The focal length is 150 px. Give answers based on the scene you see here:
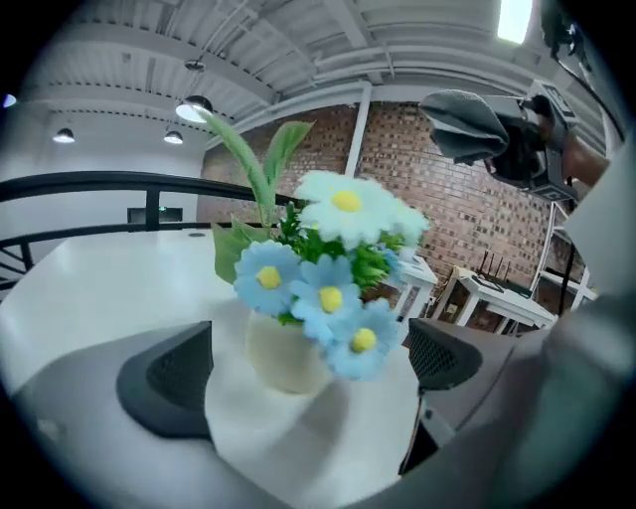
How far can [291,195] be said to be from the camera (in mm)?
2040

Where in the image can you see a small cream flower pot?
[283,353]
